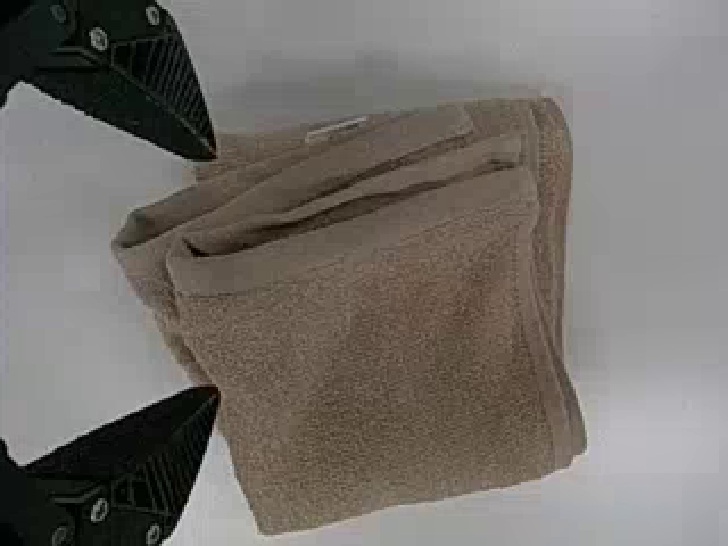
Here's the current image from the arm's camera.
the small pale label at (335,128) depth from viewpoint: 23.8 cm.
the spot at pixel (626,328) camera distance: 28.1 cm.
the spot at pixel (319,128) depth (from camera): 24.0 cm.
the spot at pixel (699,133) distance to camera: 25.3 cm.
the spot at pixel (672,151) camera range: 25.5 cm.
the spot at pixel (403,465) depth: 24.4 cm.
